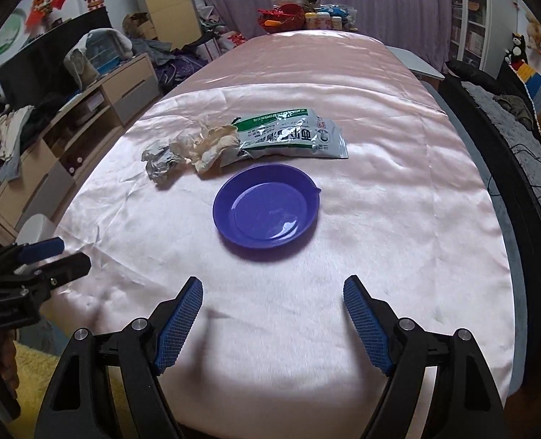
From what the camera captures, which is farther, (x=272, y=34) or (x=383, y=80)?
(x=272, y=34)

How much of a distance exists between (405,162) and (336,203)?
0.090 m

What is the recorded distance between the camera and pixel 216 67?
45.5 cm

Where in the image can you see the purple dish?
(266, 212)

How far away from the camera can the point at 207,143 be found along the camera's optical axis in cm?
19.7

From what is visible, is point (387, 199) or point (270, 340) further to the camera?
point (387, 199)

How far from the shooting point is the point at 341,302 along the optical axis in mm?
122

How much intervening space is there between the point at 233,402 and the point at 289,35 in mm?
970

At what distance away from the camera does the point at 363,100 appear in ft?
0.824

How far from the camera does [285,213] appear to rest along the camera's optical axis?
0.545ft

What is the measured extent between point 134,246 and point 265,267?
120 millimetres

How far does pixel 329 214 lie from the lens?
160 mm

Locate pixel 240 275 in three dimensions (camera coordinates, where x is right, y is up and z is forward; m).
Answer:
(-0.020, -0.037, 0.143)

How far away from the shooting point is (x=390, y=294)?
0.389ft

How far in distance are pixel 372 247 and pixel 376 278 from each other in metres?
0.022

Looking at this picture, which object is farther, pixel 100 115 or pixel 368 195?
pixel 100 115

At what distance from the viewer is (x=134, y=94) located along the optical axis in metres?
1.173

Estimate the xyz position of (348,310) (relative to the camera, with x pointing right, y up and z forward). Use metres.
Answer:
(0.042, -0.049, 0.108)
